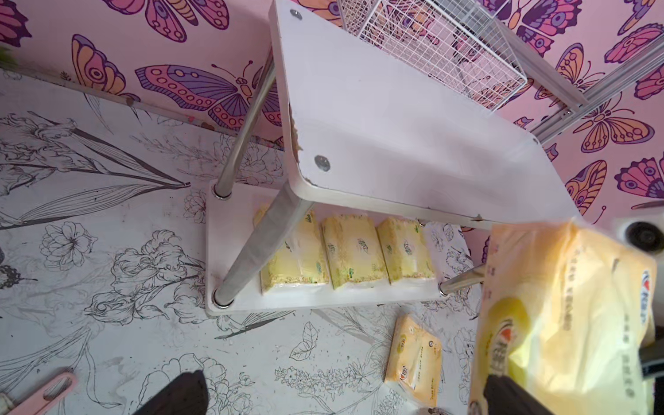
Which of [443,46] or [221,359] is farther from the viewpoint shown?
[443,46]

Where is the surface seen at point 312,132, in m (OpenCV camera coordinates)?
(-0.013, -0.048, 0.213)

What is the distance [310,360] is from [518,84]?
2.236 ft

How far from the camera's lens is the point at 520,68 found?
58.2 centimetres

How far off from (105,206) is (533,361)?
0.530 metres

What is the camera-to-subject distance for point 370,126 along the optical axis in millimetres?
253

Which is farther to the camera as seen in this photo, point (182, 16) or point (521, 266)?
point (182, 16)

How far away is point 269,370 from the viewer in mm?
444

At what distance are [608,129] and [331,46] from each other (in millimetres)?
741

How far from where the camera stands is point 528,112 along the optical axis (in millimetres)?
734

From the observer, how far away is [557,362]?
0.121 metres

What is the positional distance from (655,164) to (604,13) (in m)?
0.302

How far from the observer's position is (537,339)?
0.122 meters

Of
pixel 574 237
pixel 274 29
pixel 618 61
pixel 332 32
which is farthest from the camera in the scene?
pixel 618 61

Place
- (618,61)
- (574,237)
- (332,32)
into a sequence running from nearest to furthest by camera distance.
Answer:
(574,237)
(332,32)
(618,61)

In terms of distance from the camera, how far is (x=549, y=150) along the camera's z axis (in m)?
0.762

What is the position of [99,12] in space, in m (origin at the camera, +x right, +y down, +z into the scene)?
(-0.333, -0.262, 0.461)

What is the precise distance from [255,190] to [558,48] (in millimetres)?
666

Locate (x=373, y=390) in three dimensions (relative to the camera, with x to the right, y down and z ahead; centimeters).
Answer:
(7.4, 30.2, 50.6)

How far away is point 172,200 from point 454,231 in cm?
72.5

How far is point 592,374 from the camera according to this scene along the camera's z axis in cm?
12.1

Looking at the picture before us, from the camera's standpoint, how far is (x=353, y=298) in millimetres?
503

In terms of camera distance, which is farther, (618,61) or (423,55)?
(618,61)
